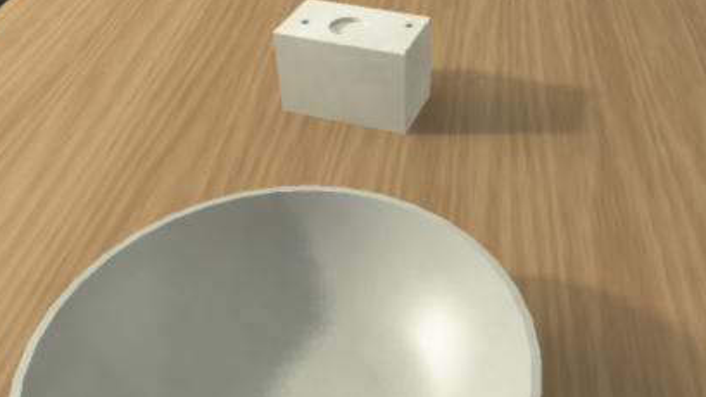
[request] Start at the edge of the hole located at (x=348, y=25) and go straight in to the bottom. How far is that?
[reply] roughly 0.003 meters
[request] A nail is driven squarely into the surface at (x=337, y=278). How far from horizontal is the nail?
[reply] roughly 50°
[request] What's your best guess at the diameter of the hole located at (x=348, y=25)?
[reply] roughly 0.020 meters
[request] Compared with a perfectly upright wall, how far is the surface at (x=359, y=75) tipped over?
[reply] roughly 0°
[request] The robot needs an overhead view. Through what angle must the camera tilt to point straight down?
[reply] roughly 50°
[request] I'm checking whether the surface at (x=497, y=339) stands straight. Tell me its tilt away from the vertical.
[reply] roughly 33°
